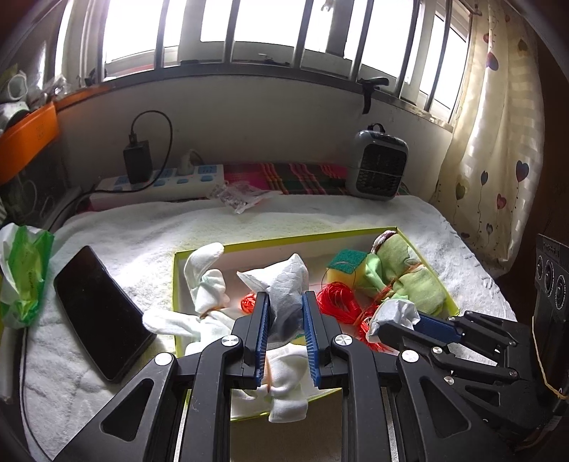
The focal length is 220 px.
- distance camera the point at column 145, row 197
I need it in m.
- 0.295 m.
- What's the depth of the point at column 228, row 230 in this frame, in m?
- 0.268 m.
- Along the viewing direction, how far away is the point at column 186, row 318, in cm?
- 14.4 cm.
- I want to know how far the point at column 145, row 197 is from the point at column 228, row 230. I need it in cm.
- 16.3 cm.
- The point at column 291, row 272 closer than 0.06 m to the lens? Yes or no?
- No.
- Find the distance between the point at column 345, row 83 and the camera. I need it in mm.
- 377 mm.
